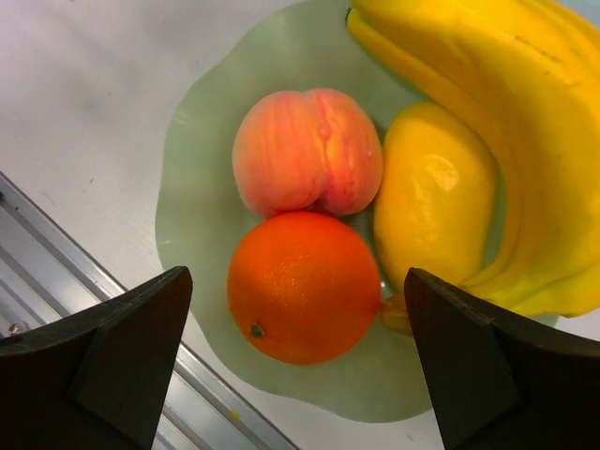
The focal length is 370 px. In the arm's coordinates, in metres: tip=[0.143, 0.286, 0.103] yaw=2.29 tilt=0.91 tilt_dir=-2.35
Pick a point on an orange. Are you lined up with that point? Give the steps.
Orange: at (305, 288)
Where the gripper would land, going straight down: (299, 273)
Offset right in the image ~ 0.003 m
Offset up in the image ~ -0.006 m
Image right, in the arm's axes = (cos(yaw), sin(yaw)) = (cos(2.29), sin(2.29)) = (-0.659, 0.752)
Image up, in the arm's axes = (-sin(yaw), cos(yaw)) = (-0.752, -0.659)
Move = offset right * image right + offset up * image up = 0.003 * (-0.659, 0.752) + (-0.006) * (-0.752, -0.659) = (0.003, 0.006) m
Goal = tip + move = (0.143, 0.286) + (0.003, 0.006) = (0.146, 0.292) m
Distance to move = sqrt(0.003**2 + 0.006**2) = 0.007 m
Lined up (within 0.02 m)? 0.007 < 0.02, so yes
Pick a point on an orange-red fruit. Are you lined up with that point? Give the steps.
Orange-red fruit: at (307, 147)
Where the gripper would land, going straight down: (299, 273)
Offset right in the image ~ 0.003 m
Offset up in the image ~ 0.057 m
Image right, in the arm's axes = (cos(yaw), sin(yaw)) = (cos(2.29), sin(2.29)) = (-0.659, 0.752)
Image up, in the arm's axes = (-sin(yaw), cos(yaw)) = (-0.752, -0.659)
Move = offset right * image right + offset up * image up = 0.003 * (-0.659, 0.752) + 0.057 * (-0.752, -0.659) = (-0.045, -0.035) m
Goal = tip + move = (0.143, 0.286) + (-0.045, -0.035) = (0.098, 0.251) m
Distance to move = sqrt((-0.045)**2 + (-0.035)**2) = 0.057 m
Lined up (within 0.02 m)? 0.057 >= 0.02, so no
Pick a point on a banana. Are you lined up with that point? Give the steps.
Banana: at (511, 66)
Where the gripper would land, going straight down: (299, 273)
Offset right in the image ~ 0.080 m
Offset up in the image ~ 0.076 m
Image right, in the arm's axes = (cos(yaw), sin(yaw)) = (cos(2.29), sin(2.29)) = (-0.659, 0.752)
Image up, in the arm's axes = (-sin(yaw), cos(yaw)) = (-0.752, -0.659)
Move = offset right * image right + offset up * image up = 0.080 * (-0.659, 0.752) + 0.076 * (-0.752, -0.659) = (-0.110, 0.010) m
Goal = tip + move = (0.143, 0.286) + (-0.110, 0.010) = (0.033, 0.296) m
Distance to move = sqrt((-0.110)**2 + 0.010**2) = 0.110 m
Lined up (within 0.02 m)? 0.110 >= 0.02, so no
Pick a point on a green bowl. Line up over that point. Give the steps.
Green bowl: at (301, 49)
Where the gripper would land, going straight down: (299, 273)
Offset right in the image ~ -0.002 m
Offset up in the image ~ 0.121 m
Image right, in the arm's axes = (cos(yaw), sin(yaw)) = (cos(2.29), sin(2.29)) = (-0.659, 0.752)
Image up, in the arm's axes = (-sin(yaw), cos(yaw)) = (-0.752, -0.659)
Move = offset right * image right + offset up * image up = -0.002 * (-0.659, 0.752) + 0.121 * (-0.752, -0.659) = (-0.090, -0.081) m
Goal = tip + move = (0.143, 0.286) + (-0.090, -0.081) = (0.053, 0.205) m
Distance to move = sqrt((-0.090)**2 + (-0.081)**2) = 0.121 m
Lined up already (within 0.02 m)? 0.121 >= 0.02, so no
